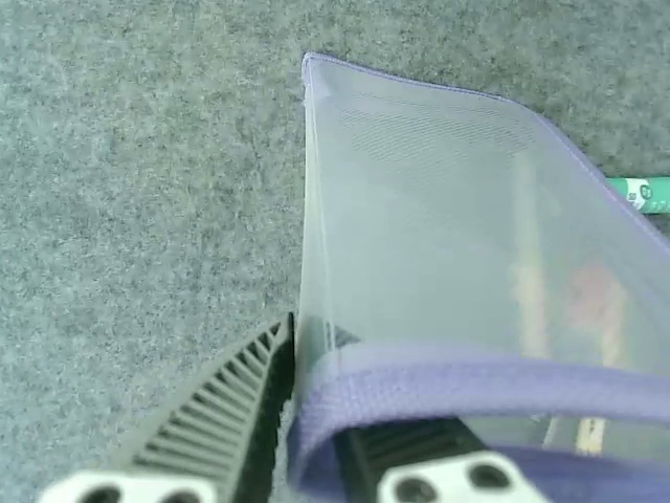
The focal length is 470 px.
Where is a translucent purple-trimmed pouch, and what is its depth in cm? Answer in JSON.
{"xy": [441, 231], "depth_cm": 22.3}
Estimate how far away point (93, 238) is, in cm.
25.6
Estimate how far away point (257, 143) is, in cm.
25.9
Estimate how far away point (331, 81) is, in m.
0.258
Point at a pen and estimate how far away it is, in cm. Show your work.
Position in the image: (641, 193)
Endpoints: (638, 178), (638, 210)
Span in the image = 210 - 178 = 32 px
Physical span ≈ 1.7 cm
Depth = focal length · physical span / span in the image = 470 · 1.7 / 32 = 25.0 cm
